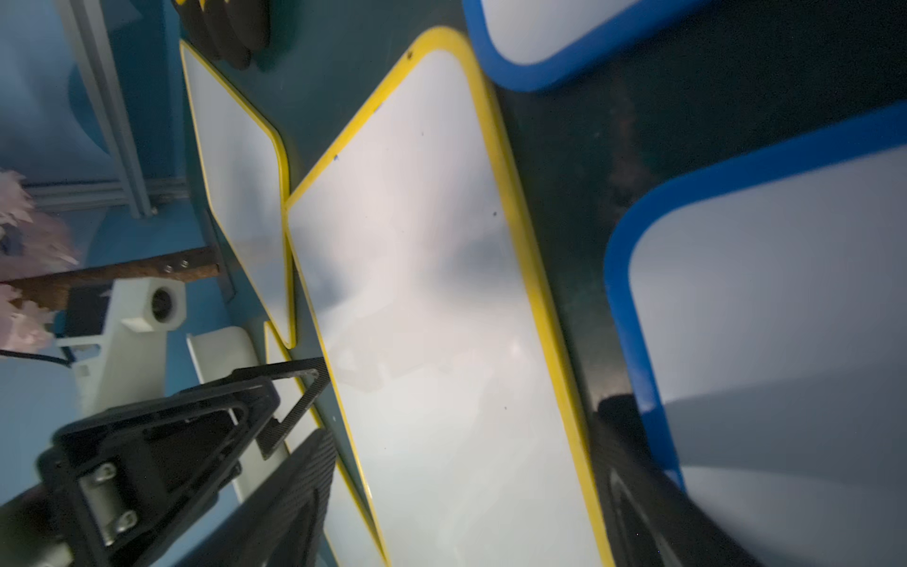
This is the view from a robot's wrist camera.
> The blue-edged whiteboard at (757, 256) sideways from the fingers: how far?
right by 6.0 cm
